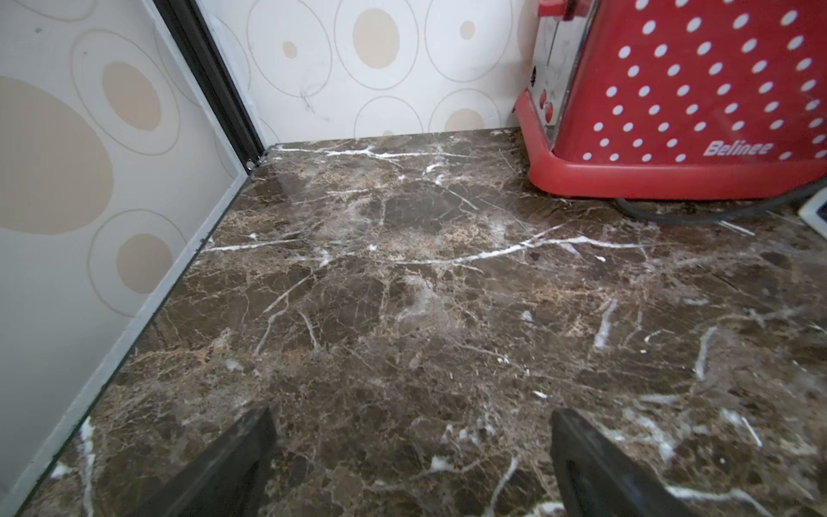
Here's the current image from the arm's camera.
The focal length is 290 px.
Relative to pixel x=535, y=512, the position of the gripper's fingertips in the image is higher.
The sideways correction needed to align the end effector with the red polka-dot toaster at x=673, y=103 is 7.3 inches to the right.
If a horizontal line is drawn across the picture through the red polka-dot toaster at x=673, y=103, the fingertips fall below it.
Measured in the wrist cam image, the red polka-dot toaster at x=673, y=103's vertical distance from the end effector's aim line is 3.4 inches up.
